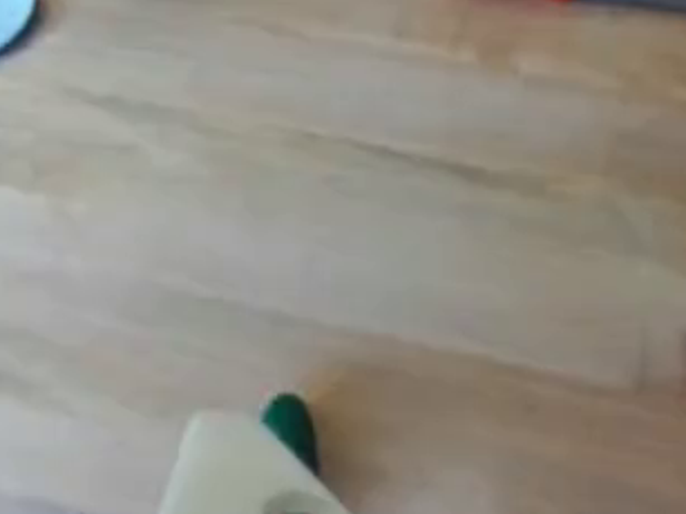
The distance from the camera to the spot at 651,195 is 19.8 in.
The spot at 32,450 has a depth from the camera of 17.3 in.
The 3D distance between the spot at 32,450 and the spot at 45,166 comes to 7.7 in.
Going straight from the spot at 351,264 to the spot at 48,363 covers 7.1 in.
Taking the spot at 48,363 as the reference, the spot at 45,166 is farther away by 3.1 in.
